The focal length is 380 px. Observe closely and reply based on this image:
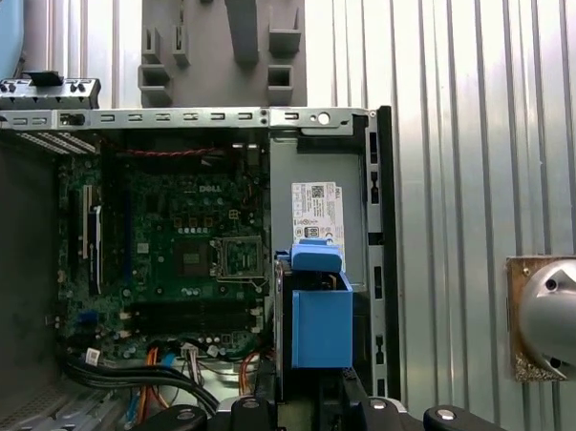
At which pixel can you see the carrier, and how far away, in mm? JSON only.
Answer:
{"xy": [322, 323], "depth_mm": 123}

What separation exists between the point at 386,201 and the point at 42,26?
1.575ft

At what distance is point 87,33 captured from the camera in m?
0.47

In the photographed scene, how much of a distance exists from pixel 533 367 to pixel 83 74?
0.68m

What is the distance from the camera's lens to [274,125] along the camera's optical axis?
1.007ft

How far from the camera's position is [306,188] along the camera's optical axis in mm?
321

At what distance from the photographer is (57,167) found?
0.45 m

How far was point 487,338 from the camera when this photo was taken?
1.575 ft

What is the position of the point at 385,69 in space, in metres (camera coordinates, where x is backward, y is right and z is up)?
(-0.495, 0.127, 0.191)

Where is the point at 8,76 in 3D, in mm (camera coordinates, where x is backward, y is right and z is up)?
(-435, -326, 162)

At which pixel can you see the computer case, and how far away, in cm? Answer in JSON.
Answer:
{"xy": [385, 227], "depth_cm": 31.0}

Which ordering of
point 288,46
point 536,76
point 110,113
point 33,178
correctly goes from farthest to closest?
point 536,76, point 288,46, point 33,178, point 110,113

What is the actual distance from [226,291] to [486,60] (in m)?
0.45

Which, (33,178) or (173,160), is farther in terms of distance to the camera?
(33,178)

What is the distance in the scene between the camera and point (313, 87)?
0.49 metres

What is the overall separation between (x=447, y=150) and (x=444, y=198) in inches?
2.51

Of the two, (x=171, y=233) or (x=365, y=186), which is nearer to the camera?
(x=365, y=186)

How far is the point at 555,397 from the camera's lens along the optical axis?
47.9 centimetres

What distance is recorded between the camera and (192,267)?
447 millimetres

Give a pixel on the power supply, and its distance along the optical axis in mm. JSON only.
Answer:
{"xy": [316, 213], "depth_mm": 320}
